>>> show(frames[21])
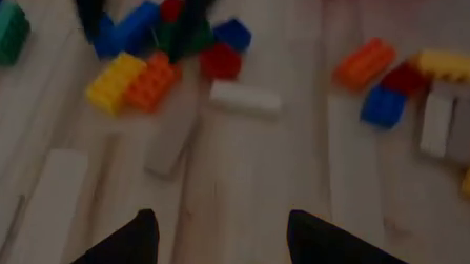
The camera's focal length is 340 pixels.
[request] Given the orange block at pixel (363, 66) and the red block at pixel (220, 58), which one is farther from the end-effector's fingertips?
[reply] the orange block
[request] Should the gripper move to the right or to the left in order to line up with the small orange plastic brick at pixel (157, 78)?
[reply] left
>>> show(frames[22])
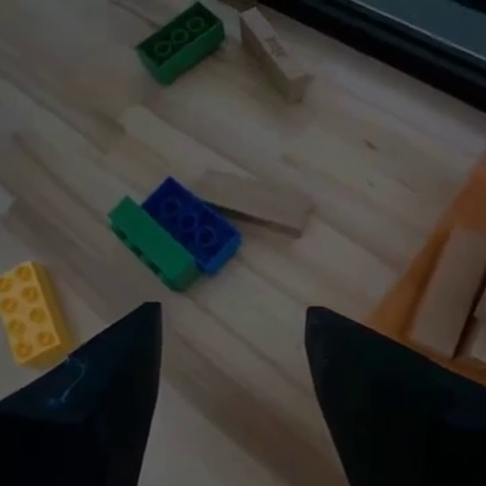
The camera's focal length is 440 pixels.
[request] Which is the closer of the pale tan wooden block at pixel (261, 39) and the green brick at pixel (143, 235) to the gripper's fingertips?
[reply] the green brick
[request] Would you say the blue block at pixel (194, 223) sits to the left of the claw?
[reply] yes
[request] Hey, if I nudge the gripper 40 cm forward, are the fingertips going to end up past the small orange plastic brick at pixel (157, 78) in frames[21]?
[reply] yes
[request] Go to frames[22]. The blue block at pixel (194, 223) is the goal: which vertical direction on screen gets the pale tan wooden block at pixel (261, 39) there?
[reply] down
